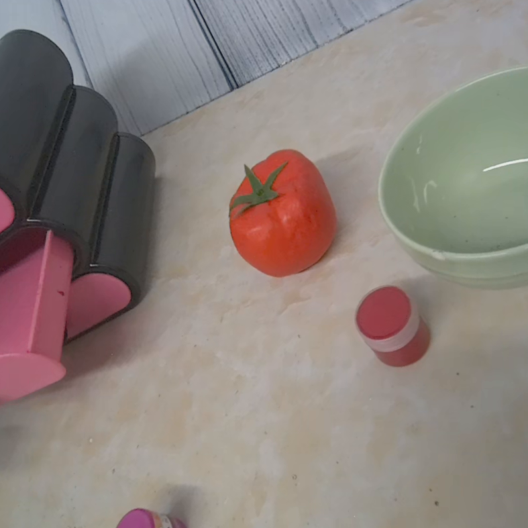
camera depth of the bowl = 26 cm
the tomato grasp width = 7 cm
